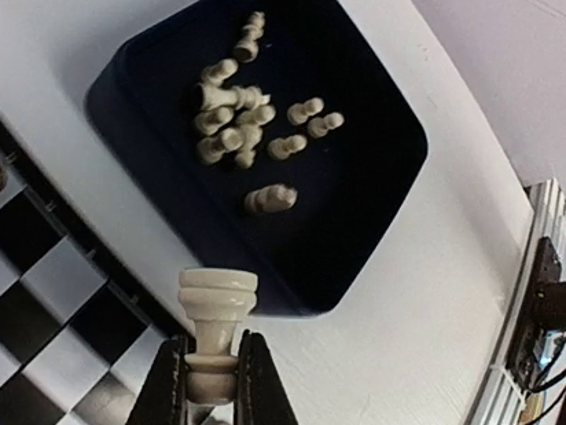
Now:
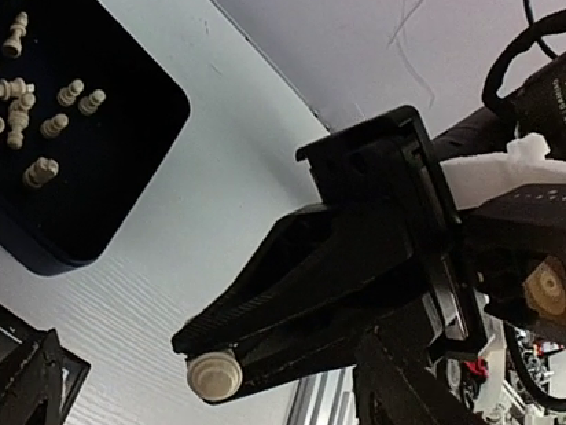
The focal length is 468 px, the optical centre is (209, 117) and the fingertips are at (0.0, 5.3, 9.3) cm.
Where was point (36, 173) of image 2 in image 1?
[266, 201]
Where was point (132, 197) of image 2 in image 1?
[370, 244]
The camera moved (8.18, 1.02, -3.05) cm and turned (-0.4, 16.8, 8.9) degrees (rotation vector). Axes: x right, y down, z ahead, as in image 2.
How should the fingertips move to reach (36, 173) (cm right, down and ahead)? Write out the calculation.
In image 1: (266, 201)
Lens distortion: too large to triangulate
Depth ≈ 30.9 cm
Right of the camera ≈ -12.1 cm
Down from the camera ≈ 3.9 cm
Offset = (right, down, depth) − fingertips = (-12.1, 3.9, 30.9) − (0.0, 5.3, 9.3) = (-12.1, -1.4, 21.6) cm
If I closed now, would that point be between the fingertips? no
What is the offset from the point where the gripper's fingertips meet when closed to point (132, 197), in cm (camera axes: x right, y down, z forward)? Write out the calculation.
In image 1: (370, 244)
Lens distortion: too large to triangulate
Depth ≈ 32.0 cm
Right of the camera ≈ -5.4 cm
Down from the camera ≈ 5.6 cm
Offset = (right, down, depth) − fingertips = (-5.4, 5.6, 32.0) − (0.0, 5.3, 9.3) = (-5.4, 0.3, 22.7) cm
If I closed now, would that point be between the fingertips? no
